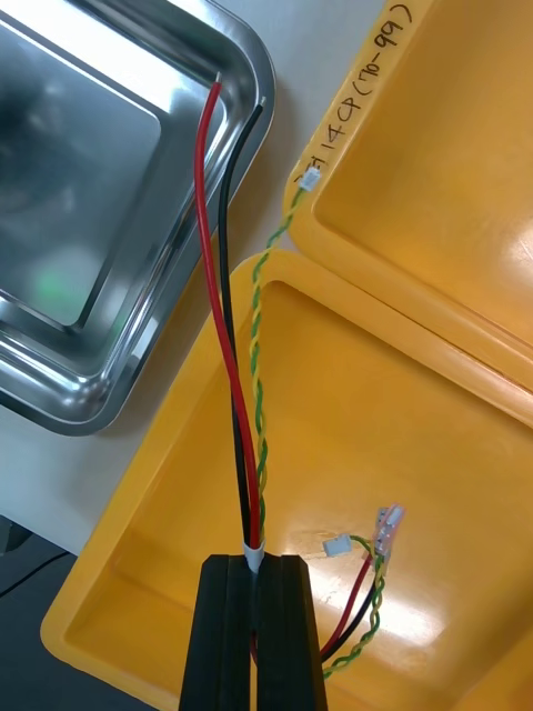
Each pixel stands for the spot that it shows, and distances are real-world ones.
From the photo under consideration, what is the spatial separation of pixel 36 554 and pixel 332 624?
686 mm

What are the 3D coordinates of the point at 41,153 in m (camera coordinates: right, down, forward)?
(-0.130, -0.122, 0.263)

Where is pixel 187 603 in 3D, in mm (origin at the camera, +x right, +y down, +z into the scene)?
(-57, 201, 352)

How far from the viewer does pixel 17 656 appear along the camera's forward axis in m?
0.866

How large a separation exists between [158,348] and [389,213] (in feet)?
0.547

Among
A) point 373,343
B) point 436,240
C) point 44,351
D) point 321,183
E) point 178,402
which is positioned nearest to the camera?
point 321,183

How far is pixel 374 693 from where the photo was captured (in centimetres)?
36.1

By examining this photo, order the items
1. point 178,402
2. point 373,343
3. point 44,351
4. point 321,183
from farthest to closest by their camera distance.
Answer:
point 44,351
point 373,343
point 178,402
point 321,183

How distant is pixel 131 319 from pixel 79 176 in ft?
0.302

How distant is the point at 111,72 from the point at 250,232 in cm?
11.9

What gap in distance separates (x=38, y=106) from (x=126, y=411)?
0.646 ft

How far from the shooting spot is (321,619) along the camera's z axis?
1.122ft

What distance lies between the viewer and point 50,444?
0.321 meters

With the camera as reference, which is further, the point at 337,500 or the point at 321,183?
the point at 337,500

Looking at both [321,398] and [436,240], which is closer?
[436,240]

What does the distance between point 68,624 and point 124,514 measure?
0.323 ft

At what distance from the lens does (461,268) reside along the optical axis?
260 millimetres

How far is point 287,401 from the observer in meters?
0.293

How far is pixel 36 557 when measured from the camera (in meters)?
0.813

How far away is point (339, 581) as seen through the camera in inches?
13.01

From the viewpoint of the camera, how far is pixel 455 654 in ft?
1.126

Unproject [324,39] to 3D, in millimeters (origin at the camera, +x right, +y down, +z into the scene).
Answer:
(37, -171, 234)

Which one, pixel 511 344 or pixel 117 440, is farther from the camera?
pixel 117 440
